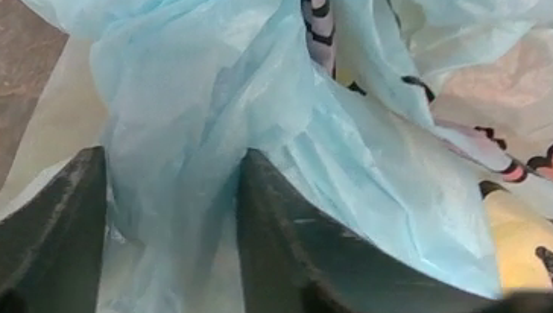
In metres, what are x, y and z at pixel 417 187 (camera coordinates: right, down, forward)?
(0.031, 0.007, 0.156)

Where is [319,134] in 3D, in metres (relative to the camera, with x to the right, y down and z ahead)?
(0.009, -0.005, 0.143)

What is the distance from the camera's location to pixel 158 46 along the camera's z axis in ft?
0.399

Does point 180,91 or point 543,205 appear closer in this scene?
point 180,91

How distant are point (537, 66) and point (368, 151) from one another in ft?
0.220

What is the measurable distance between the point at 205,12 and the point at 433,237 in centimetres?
7.4

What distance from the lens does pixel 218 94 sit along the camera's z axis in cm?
12.6

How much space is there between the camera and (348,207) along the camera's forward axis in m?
0.147

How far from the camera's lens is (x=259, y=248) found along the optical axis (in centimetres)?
11.2

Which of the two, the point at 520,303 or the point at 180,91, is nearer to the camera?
the point at 520,303

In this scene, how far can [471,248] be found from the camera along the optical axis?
161 millimetres

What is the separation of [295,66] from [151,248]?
4.7 centimetres

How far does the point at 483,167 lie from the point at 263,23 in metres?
0.098

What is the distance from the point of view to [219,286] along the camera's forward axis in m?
0.141

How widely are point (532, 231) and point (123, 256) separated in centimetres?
12.7

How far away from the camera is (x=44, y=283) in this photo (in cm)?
7.8

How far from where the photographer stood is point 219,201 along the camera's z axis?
0.135 metres

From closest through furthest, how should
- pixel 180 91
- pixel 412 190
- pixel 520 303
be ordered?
pixel 520 303 → pixel 180 91 → pixel 412 190

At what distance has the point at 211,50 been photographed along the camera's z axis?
0.121 meters

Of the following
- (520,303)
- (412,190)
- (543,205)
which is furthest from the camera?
(543,205)

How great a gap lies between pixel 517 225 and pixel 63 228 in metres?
0.149

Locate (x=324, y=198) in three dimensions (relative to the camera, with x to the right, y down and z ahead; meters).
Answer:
(0.009, 0.008, 0.144)
